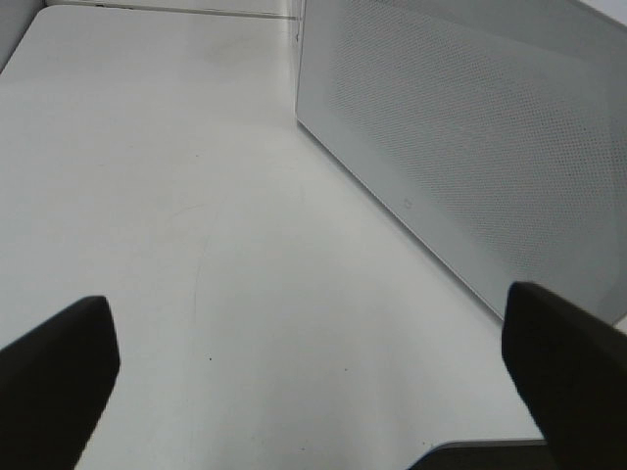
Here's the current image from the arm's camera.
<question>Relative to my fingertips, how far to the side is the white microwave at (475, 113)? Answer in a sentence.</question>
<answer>For the fingers to line up with the white microwave at (475, 113), the hand should shift 12 cm right.</answer>
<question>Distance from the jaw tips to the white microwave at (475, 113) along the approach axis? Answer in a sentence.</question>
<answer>Along where the gripper points, the separation between its tips and the white microwave at (475, 113) is 23 cm.</answer>
